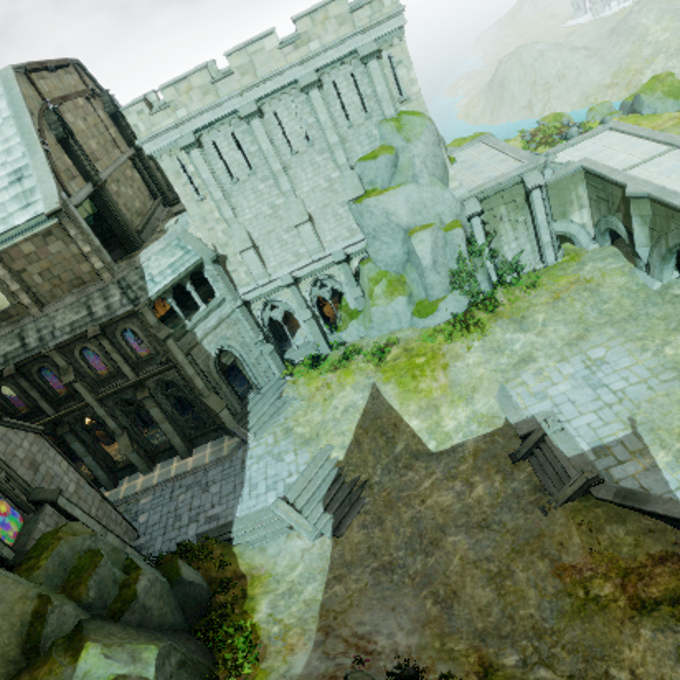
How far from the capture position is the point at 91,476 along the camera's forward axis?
102 feet

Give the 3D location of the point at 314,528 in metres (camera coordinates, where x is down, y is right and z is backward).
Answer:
(8.46, -1.15, -23.31)

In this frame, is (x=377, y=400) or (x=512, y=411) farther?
(x=377, y=400)

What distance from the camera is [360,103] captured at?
26.7m

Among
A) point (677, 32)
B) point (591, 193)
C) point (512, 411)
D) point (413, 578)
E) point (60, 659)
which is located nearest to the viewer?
point (60, 659)

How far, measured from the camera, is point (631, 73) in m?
68.7

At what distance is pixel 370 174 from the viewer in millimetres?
27524

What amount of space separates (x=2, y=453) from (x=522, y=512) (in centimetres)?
2085

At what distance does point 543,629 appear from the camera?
1716 centimetres

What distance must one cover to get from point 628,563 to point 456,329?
1404cm

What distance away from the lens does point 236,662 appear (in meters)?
18.1

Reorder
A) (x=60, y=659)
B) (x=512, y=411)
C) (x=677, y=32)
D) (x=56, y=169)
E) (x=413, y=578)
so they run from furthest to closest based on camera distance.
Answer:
(x=677, y=32) → (x=56, y=169) → (x=512, y=411) → (x=413, y=578) → (x=60, y=659)

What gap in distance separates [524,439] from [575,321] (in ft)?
25.2

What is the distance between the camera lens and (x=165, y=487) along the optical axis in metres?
29.3

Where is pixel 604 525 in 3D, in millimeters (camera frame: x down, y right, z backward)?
(6476, 9210, -18266)

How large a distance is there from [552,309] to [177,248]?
2005cm

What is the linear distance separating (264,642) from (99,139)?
96.8 ft

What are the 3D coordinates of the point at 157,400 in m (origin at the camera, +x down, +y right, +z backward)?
(3.35, -10.08, -28.98)

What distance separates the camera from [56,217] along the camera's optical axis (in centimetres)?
2479

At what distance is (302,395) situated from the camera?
31.0 meters

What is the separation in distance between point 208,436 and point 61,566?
12.7 meters

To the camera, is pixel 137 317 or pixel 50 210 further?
pixel 137 317

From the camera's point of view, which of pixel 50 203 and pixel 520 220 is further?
pixel 520 220
